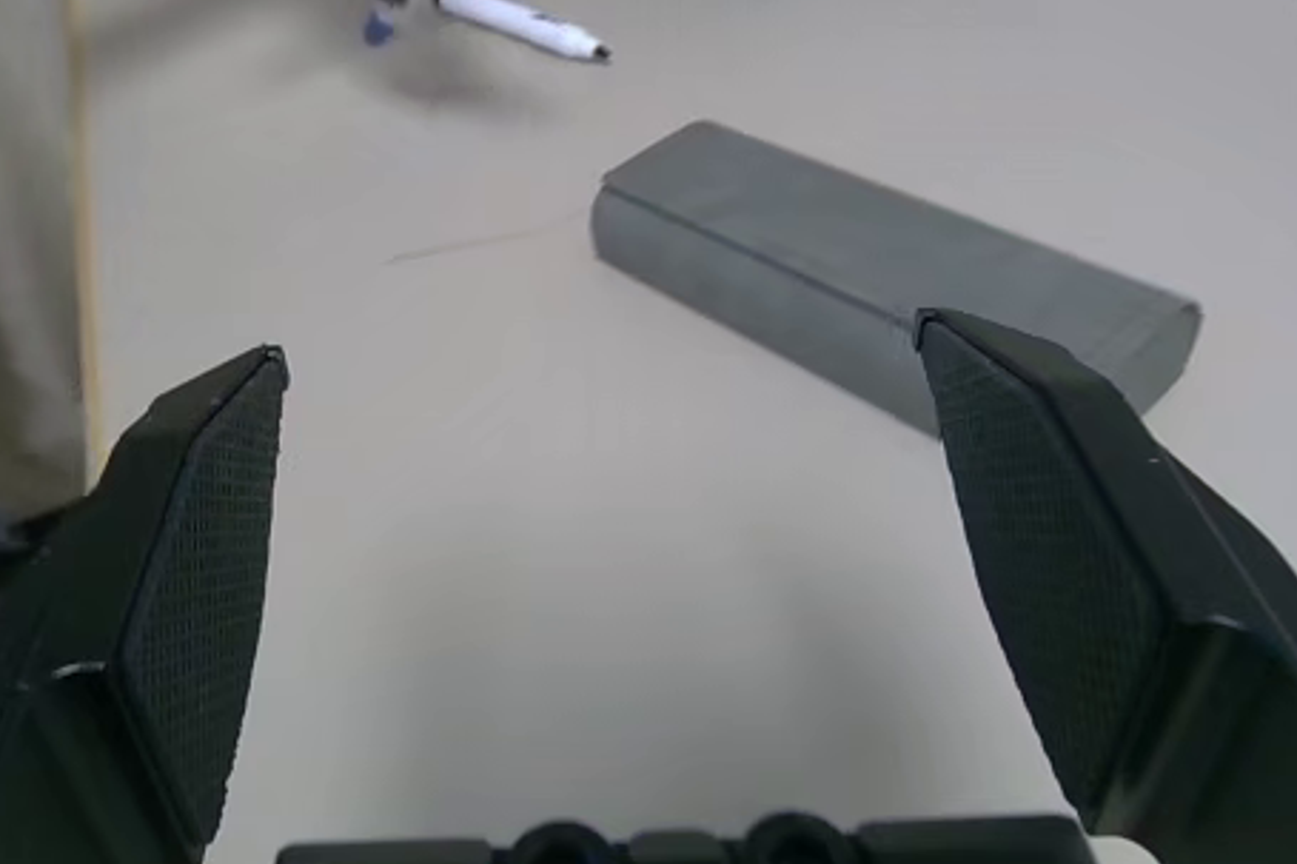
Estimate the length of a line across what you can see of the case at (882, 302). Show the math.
Real size ≈ 5.7 cm
Edge pixels: (850, 392), (921, 199)
Size in pixels = √((921 - 850)² + (392 - 199)²) = 206 px
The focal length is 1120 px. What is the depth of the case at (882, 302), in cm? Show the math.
Depth = focal length · real size / size in pixels = 1120 · 5.7 / 206 = 31.0 cm
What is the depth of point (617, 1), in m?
0.519
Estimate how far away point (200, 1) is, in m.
0.607
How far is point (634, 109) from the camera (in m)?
0.433
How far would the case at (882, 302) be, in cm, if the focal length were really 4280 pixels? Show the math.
Depth = focal length · real size / size in pixels = 4280 · 5.7 / 206 = 118.4 cm
